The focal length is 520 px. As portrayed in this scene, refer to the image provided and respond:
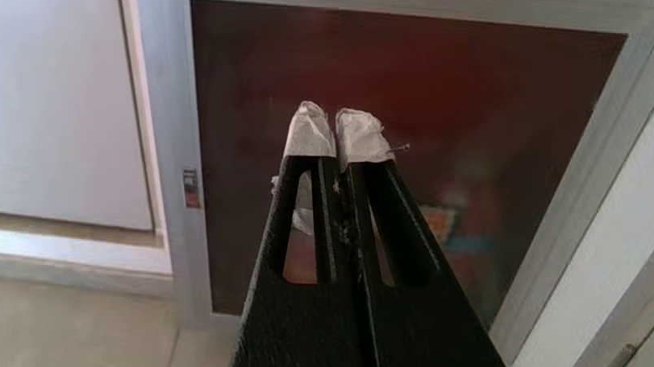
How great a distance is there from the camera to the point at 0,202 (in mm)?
1248

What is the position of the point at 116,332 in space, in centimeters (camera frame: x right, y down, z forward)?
(-51.8, 36.8, 127.7)

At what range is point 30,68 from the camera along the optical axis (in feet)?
3.202

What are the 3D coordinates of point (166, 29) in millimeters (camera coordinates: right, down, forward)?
(-213, -205, 670)

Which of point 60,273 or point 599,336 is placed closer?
point 599,336

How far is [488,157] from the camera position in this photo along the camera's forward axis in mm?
785

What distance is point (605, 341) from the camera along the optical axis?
2.831 ft

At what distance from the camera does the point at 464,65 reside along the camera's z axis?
684mm

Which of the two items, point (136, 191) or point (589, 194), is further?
point (136, 191)

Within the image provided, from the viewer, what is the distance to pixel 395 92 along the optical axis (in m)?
0.719

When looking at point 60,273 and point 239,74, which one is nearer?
point 239,74

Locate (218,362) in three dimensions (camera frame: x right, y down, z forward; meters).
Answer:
(-0.256, 0.419, 1.238)

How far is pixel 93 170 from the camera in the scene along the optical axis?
1.150 metres

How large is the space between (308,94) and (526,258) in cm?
48.7

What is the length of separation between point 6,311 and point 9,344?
10.4cm

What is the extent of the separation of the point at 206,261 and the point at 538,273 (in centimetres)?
59.3

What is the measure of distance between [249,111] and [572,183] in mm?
494

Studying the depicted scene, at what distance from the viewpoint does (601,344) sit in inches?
34.27

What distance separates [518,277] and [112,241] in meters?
0.912

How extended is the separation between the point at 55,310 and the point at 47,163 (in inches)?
16.06

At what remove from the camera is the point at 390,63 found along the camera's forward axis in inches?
27.08
